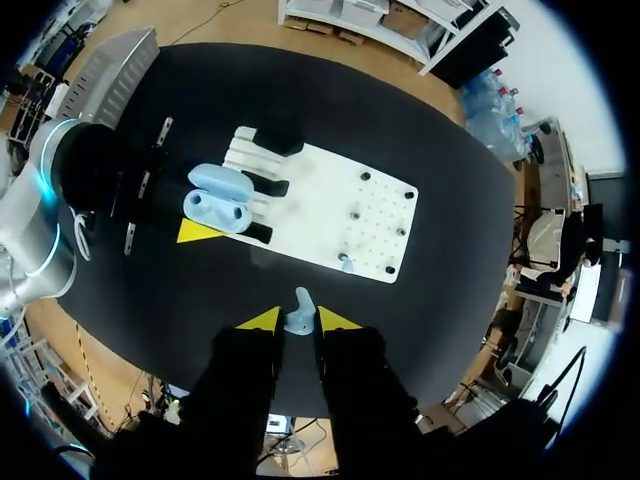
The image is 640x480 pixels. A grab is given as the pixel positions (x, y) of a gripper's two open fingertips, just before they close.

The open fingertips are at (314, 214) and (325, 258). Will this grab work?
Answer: No

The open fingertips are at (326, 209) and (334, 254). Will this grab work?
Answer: No

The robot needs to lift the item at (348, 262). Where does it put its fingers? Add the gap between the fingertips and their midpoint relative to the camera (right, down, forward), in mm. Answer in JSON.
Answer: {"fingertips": [[330, 260], [354, 261]], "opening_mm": 34, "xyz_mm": [48, 38, 285]}

